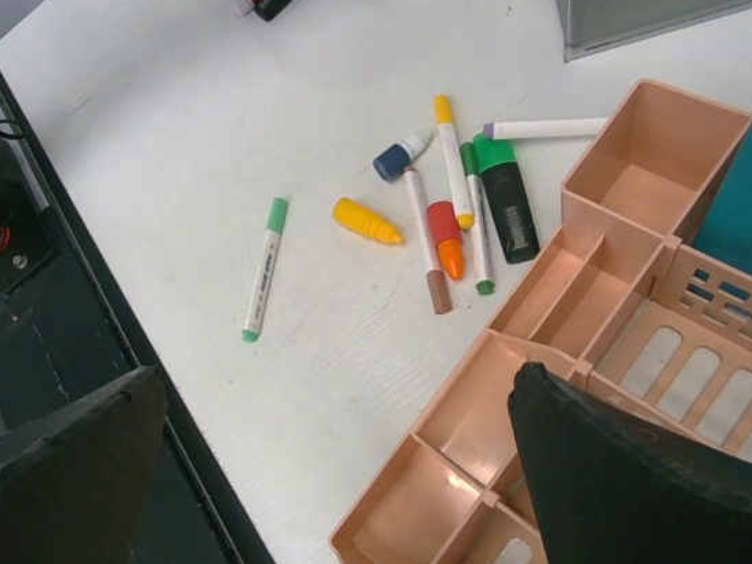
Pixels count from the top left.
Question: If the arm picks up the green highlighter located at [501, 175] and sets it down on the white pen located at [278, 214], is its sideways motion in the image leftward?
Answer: yes

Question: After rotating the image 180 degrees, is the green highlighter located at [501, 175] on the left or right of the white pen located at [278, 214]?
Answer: left

